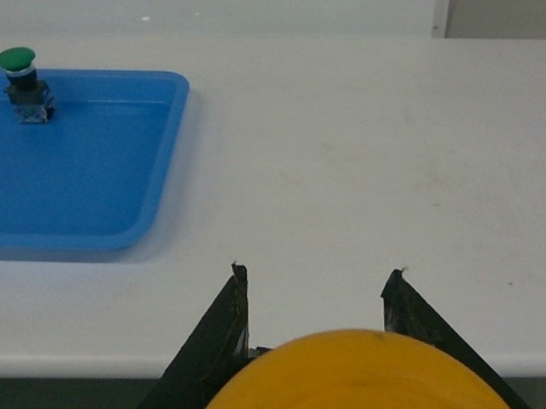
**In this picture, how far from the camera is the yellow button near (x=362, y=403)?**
6.5 cm or so.

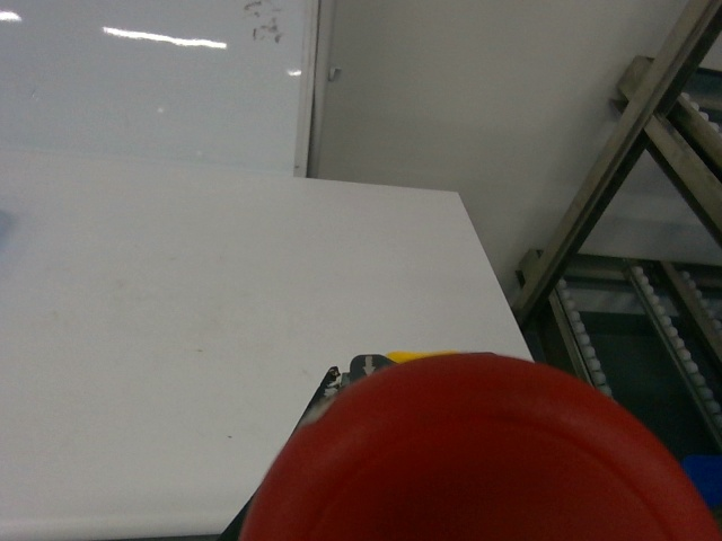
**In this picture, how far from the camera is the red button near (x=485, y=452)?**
6.6 cm or so.

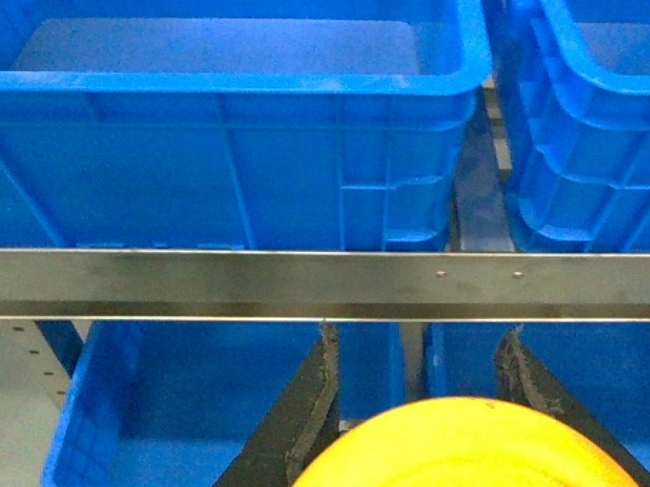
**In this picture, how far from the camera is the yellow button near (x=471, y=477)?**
6.4 cm or so.

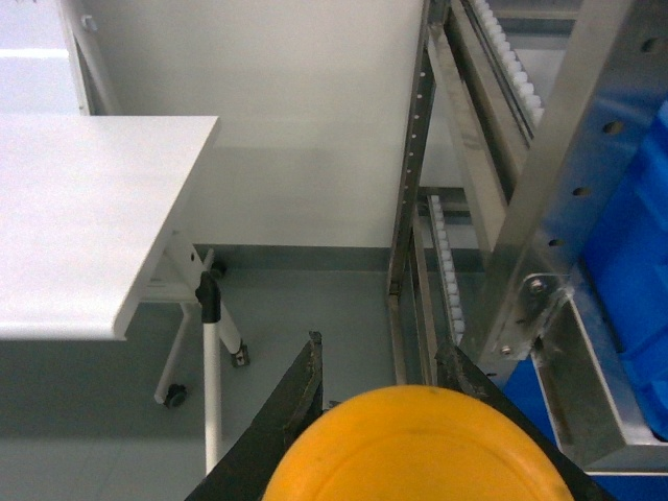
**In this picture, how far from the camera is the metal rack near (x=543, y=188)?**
31.7 cm or so.

